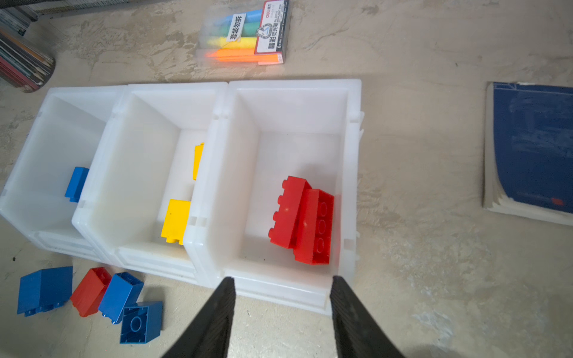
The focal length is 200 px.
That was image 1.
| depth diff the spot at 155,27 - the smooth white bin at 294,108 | 16.7 cm |
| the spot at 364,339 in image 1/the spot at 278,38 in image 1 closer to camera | The spot at 364,339 in image 1 |
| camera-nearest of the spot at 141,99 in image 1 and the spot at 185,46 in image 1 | The spot at 141,99 in image 1 |
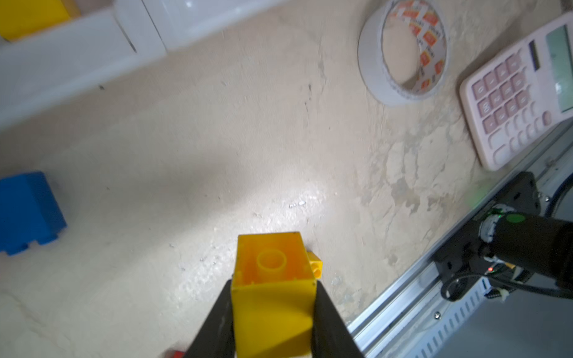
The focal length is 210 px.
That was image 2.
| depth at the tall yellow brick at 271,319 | 7.4 cm |
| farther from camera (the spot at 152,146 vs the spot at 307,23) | The spot at 307,23 |
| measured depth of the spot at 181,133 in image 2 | 15.5 cm |
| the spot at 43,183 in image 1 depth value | 24.3 cm |
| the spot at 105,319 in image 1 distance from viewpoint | 24.4 cm |
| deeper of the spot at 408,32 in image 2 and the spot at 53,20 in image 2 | The spot at 408,32 in image 2 |
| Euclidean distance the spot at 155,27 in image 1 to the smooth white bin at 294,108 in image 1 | 35.1 cm |
